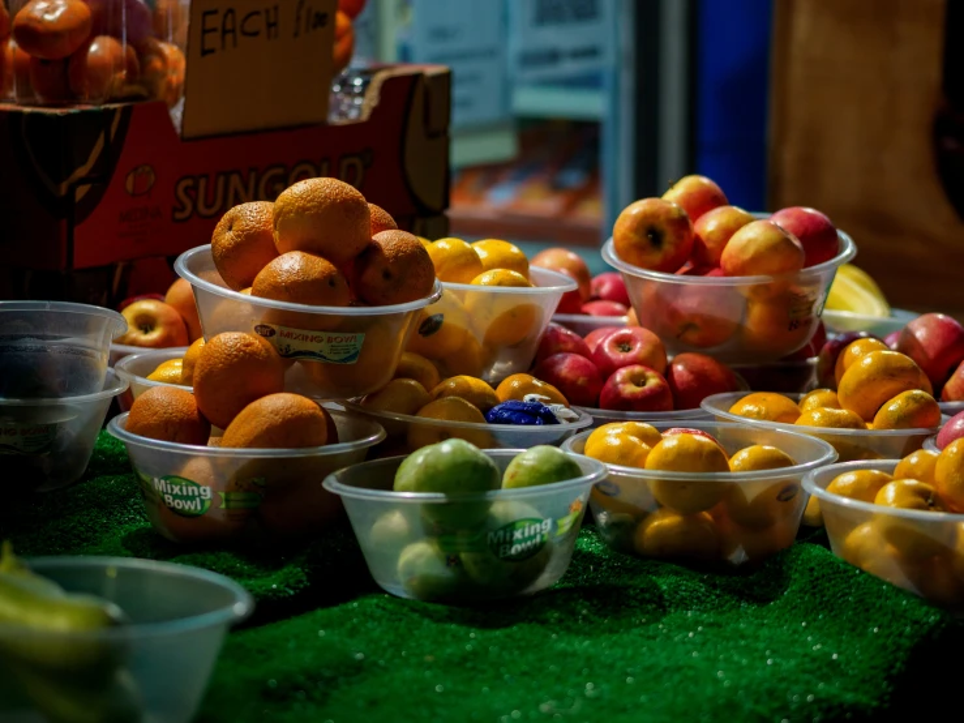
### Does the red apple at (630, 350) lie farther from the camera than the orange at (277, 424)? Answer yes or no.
yes

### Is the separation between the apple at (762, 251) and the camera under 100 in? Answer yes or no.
yes

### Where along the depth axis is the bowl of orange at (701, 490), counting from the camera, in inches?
56.3 in

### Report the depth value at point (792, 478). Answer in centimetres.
145.5 cm

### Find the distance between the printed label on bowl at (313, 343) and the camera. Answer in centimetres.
144.7 cm

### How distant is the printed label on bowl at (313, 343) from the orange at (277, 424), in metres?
0.077 m

